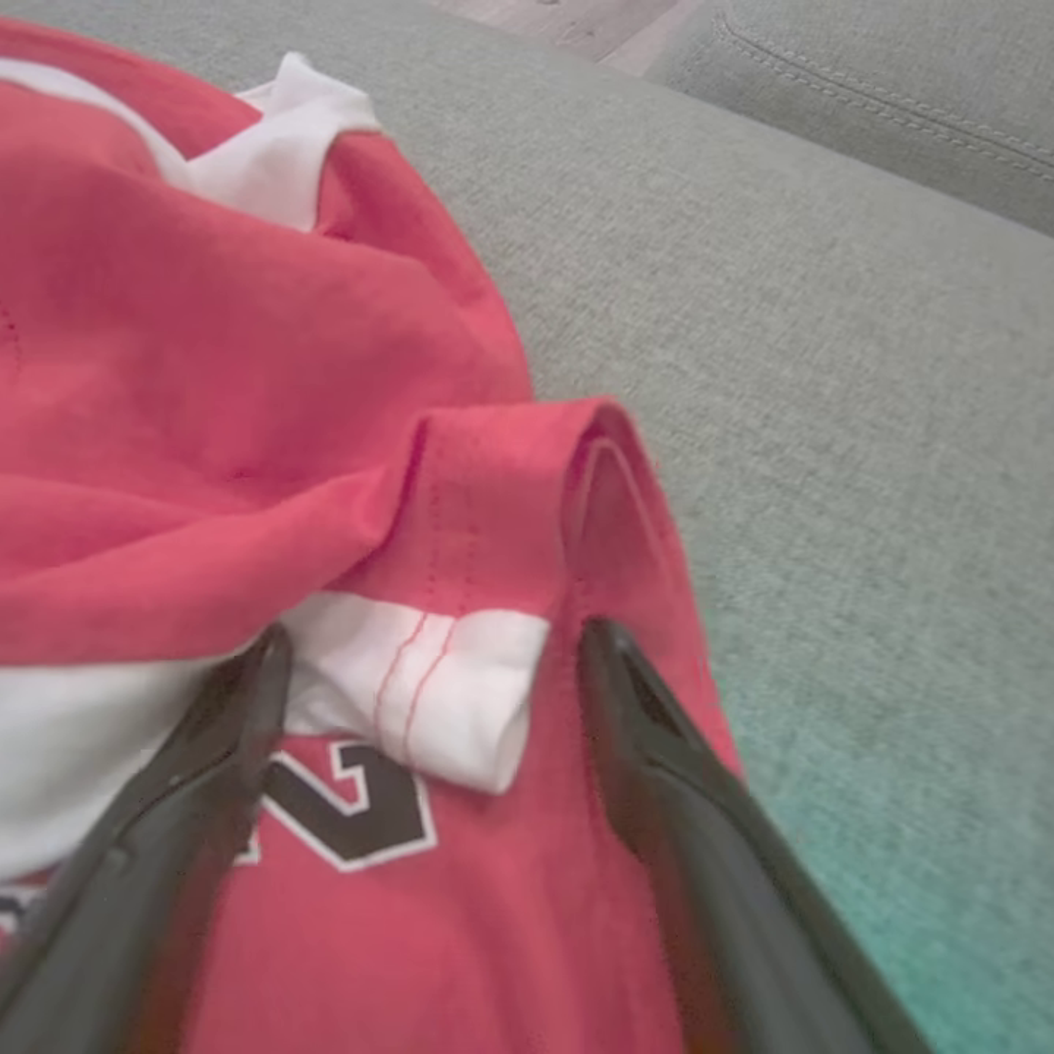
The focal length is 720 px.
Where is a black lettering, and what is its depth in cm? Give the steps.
Position in the image: (349, 813)
Edges: (287, 821), (421, 787)
Apparent span = √((421 - 287)² + (821 - 787)²) = 138 px
True span ≈ 1.7 cm
Depth = focal length · true span / apparent span = 720 · 1.7 / 138 = 8.9 cm
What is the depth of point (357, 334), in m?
0.10
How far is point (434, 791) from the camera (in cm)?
9.1
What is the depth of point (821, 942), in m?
0.06
